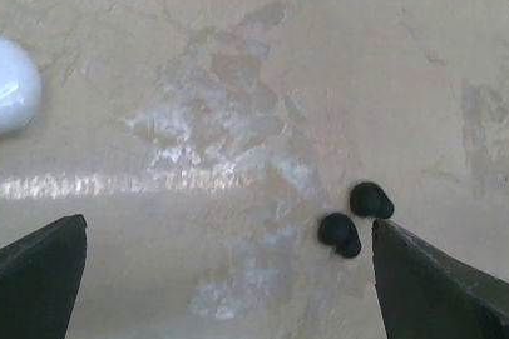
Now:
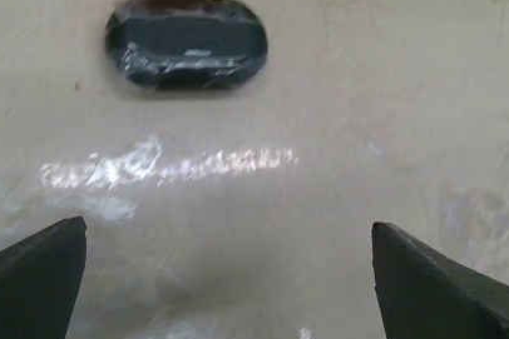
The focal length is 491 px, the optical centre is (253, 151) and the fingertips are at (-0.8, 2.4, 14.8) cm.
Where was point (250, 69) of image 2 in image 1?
out of view
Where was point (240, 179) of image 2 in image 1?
[337, 44]
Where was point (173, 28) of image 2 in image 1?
out of view
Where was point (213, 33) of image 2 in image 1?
out of view
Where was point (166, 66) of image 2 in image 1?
out of view
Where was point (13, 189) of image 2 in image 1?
[193, 20]
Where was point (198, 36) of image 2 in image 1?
out of view
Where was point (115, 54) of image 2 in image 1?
out of view
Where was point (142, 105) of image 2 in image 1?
out of view
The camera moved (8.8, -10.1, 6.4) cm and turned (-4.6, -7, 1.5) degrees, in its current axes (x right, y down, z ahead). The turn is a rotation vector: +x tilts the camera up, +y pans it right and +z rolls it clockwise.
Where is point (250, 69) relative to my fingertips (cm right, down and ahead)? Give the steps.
Match in image 1: out of view, so can't triangulate
Estimated depth ≈ 19.8 cm
Right of the camera = (x − centre x) × depth ÷ focal length = (250 − 253) × 19.8 ÷ 491 = -0.1 cm
Down from the camera = (y − centre y) × depth ÷ focal length = (69 − 151) × 19.8 ÷ 491 = -3.3 cm
From the fingertips = (right, down, depth) − fingertips = (-0.1, -3.3, 19.8) − (-0.8, 2.4, 14.8) = (0.7, -5.7, 5.0) cm
Would closing now pinch that exact spot? no
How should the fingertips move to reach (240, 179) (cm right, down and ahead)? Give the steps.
Match in image 1: (337, 44)
Lens distortion: small
Corrected for the turn = (337, 44) rotated by (4.6, 7, -1.5) degrees = (399, -5)
Parallax in y = -5 − 179 = -184 px
Pixels from centre = -5 − 151 = -156 px
Depth = (focal length × move down − pixels from centre × move ahead) ÷ parallax = (491 × (-10.1) − (-156) × 6.4) ÷ (-184) = (-4959.1 − (-998.4)) ÷ (-184) = -3960.7 ÷ (-184) = 21.5 cm
Right of the camera = (x − centre x) × depth ÷ focal length = (240 − 253) × 21.5 ÷ 491 = -0.6 cm
Down from the camera = (y − centre y) × depth ÷ focal length = (179 − 151) × 21.5 ÷ 491 = 1.2 cm
From the fingertips = (right, down, depth) − fingertips = (-0.6, 1.2, 21.5) − (-0.8, 2.4, 14.8) = (0.2, -1.2, 6.7) cm
Would closing now pinch that exact spot? no
